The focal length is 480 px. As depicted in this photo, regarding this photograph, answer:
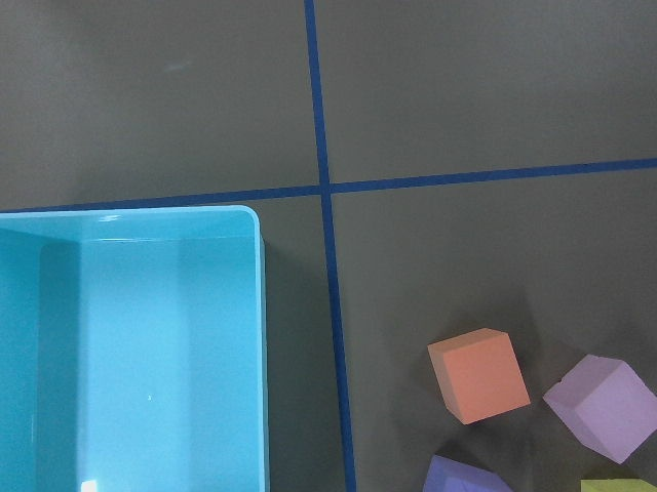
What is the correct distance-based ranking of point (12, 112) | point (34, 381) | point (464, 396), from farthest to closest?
point (12, 112) > point (34, 381) > point (464, 396)

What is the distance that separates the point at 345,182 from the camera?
1.589ft

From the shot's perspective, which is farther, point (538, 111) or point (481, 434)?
point (538, 111)

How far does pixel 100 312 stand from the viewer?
46.4 cm

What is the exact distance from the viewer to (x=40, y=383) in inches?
17.97

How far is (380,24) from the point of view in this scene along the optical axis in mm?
502

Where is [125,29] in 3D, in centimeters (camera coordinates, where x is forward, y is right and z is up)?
(49.9, -21.3, 23.0)

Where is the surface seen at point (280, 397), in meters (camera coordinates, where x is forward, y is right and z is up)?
(0.461, -0.046, -0.145)

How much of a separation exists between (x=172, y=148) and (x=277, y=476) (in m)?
0.340

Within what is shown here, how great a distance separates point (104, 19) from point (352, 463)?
519mm

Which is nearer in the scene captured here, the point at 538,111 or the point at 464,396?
the point at 464,396

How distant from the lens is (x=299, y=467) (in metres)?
0.454

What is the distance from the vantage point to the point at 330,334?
0.468 m

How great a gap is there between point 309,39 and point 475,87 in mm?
181

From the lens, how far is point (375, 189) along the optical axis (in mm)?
484

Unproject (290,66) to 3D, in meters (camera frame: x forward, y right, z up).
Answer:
(0.496, -0.040, 0.190)

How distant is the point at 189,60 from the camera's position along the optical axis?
0.496 m

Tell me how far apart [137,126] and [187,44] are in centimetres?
10.1

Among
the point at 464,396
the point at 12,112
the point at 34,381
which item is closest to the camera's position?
the point at 464,396

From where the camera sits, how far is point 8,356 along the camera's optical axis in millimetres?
423

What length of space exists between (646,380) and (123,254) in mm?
529

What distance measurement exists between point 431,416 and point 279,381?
15.1 centimetres
